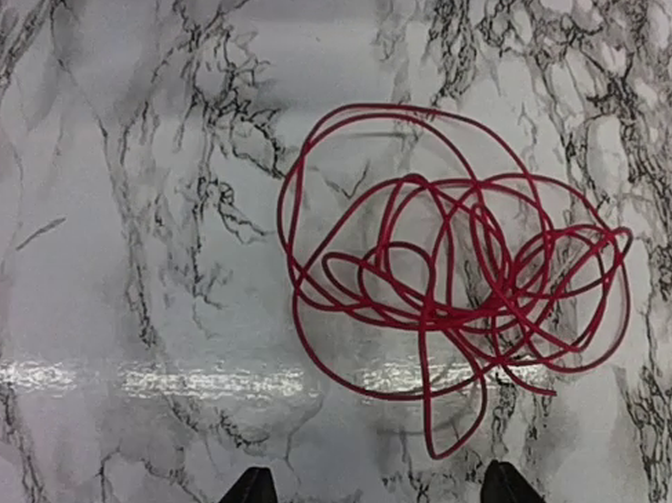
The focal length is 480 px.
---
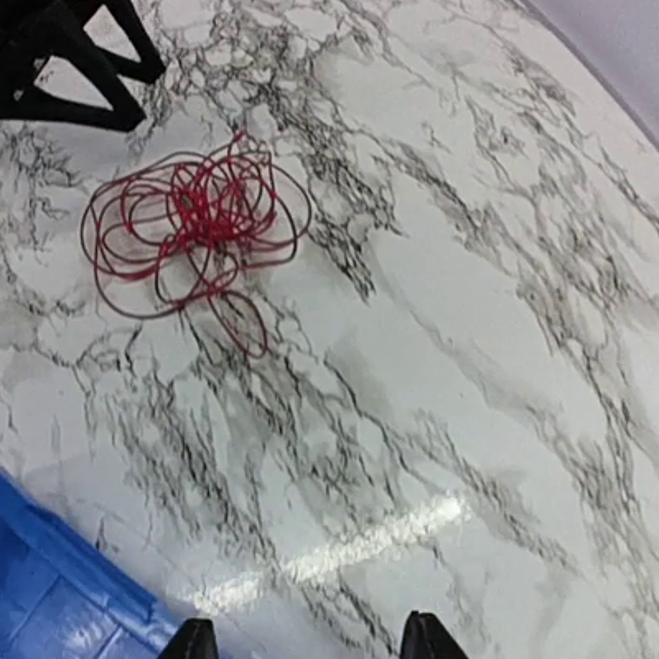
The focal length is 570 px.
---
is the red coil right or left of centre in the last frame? left
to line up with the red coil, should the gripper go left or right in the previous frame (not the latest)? right
